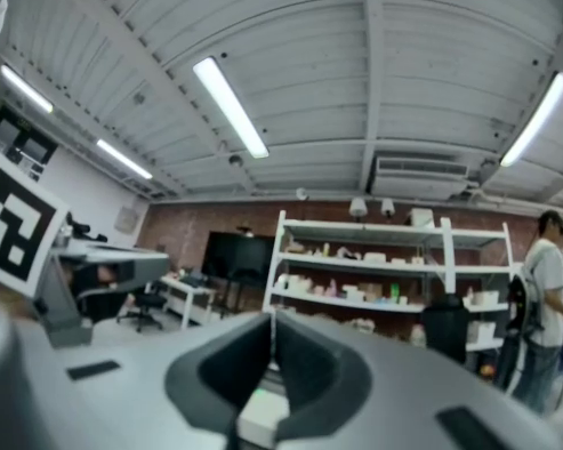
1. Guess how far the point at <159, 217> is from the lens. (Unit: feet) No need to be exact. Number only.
14
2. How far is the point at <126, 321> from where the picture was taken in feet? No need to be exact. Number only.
6
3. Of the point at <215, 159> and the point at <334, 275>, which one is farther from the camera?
point at <215, 159>
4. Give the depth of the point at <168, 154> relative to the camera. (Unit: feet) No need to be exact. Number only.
9
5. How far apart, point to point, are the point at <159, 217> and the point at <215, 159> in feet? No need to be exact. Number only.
9
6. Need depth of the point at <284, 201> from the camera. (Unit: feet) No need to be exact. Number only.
10
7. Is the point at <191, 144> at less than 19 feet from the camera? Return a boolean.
True
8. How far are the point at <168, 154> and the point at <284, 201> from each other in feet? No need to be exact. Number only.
8
